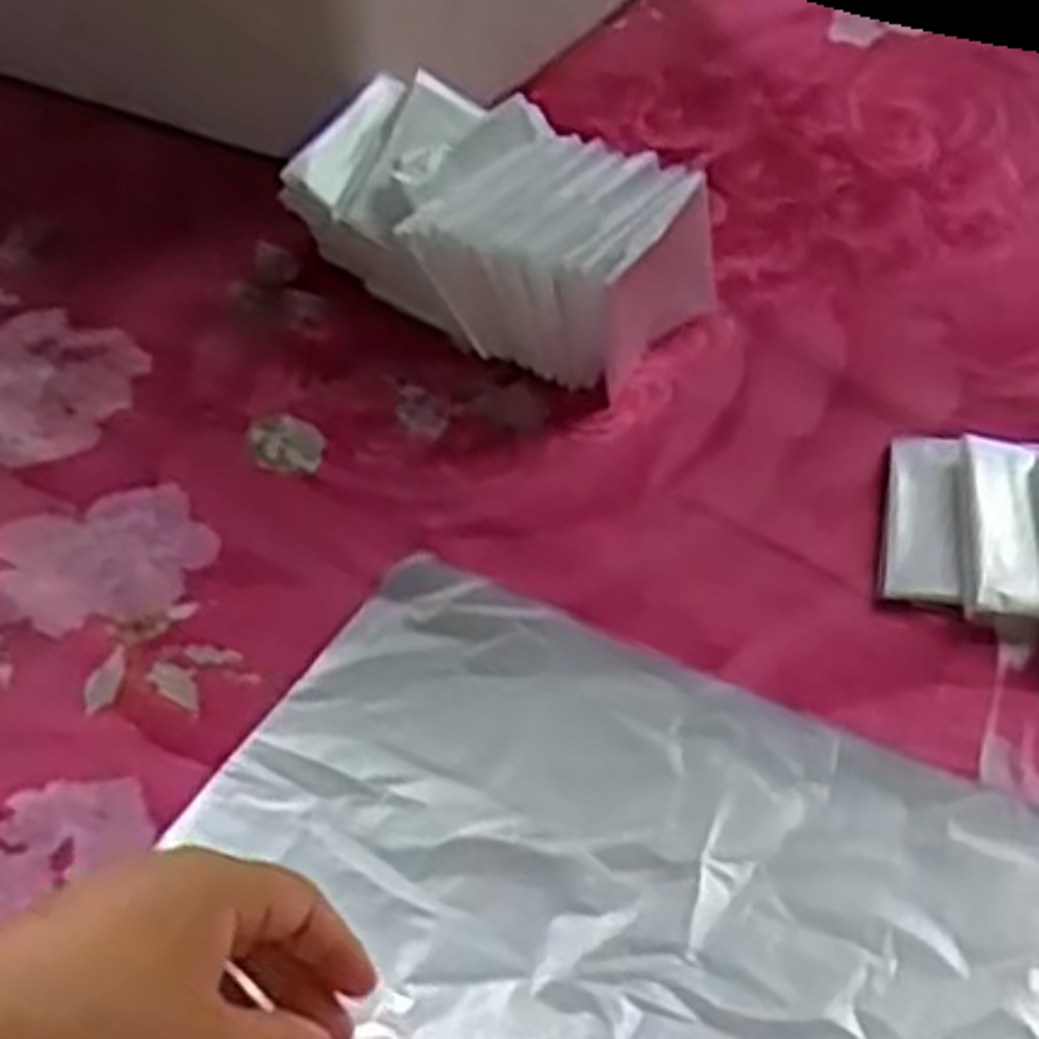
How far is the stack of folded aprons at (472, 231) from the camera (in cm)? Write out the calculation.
Opposite edges: (307, 144), (705, 312)
True size ~ 18.8 cm
Size in pixels = sqrt((705 - 307)**2 + (312 - 144)**2) = 432 px
Focal length ~ 1510 px
Depth = focal length * true size / size in pixels = 1510 * 18.8 / 432 = 65.7 cm
